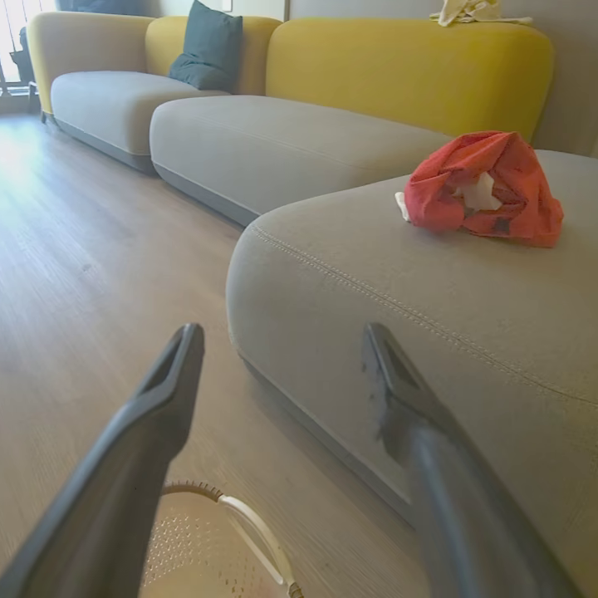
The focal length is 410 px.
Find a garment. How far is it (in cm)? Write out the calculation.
Position in the image: (493, 152)
Edge pixels: (479, 234), (494, 131)
Span in the image = sqrt((494 - 479)^2 + (234 - 131)^2) = 104 px
Actual span ≈ 12.4 cm
Distance = focal length * actual span / span in the image = 410 * 12.4 / 104 = 48.9 cm
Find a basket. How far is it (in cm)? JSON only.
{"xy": [217, 555], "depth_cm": 47.2}
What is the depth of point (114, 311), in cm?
96.4
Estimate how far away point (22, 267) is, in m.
1.104
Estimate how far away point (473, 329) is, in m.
0.399
